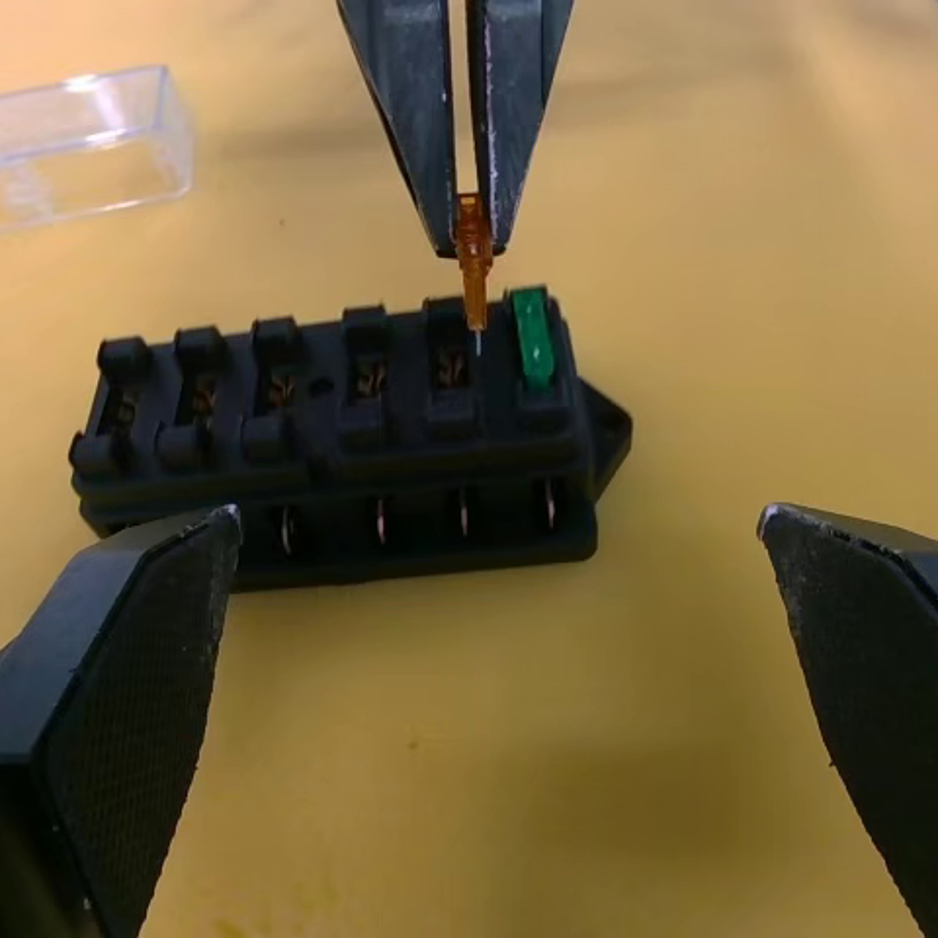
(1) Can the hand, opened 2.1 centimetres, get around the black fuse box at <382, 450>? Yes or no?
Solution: No
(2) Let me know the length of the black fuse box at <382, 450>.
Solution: 10.5 centimetres
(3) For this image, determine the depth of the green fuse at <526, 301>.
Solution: 13.9 centimetres
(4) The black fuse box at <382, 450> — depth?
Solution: 13.2 centimetres
